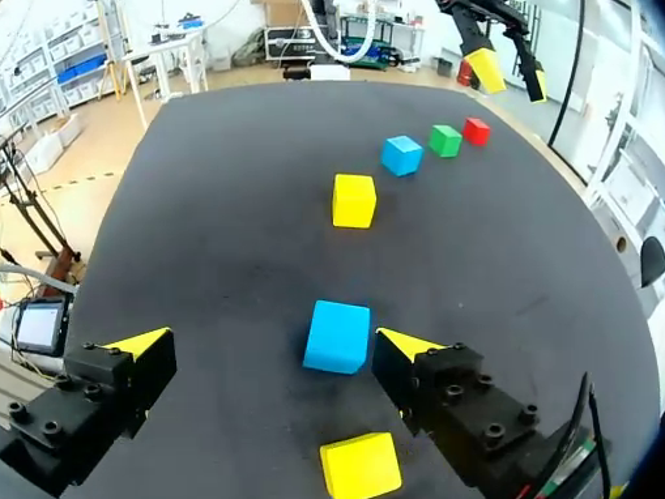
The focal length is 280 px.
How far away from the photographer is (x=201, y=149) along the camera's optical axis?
10.94 inches

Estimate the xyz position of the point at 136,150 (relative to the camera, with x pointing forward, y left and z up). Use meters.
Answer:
(0.275, 0.249, 0.128)

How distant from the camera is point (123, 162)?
4.894 feet

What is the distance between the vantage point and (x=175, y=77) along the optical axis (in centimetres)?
266.5

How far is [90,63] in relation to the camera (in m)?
1.990

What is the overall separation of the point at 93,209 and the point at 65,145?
4.743 feet

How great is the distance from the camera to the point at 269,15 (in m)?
2.509

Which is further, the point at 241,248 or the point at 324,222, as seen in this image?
the point at 324,222

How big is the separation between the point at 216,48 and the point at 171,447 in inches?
161.96

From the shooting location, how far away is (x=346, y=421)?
132mm

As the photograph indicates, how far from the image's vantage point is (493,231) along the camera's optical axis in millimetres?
240

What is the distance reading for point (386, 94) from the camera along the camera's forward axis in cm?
43.9

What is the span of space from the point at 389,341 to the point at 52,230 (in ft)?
4.784

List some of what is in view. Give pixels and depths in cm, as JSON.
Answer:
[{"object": "yellow cube", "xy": [359, 466], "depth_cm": 9.3}]

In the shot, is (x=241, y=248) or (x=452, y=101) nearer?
(x=241, y=248)

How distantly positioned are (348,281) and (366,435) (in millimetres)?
103

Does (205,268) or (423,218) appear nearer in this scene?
(205,268)

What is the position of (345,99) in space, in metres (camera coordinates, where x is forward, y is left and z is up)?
(0.400, -0.029, 0.239)
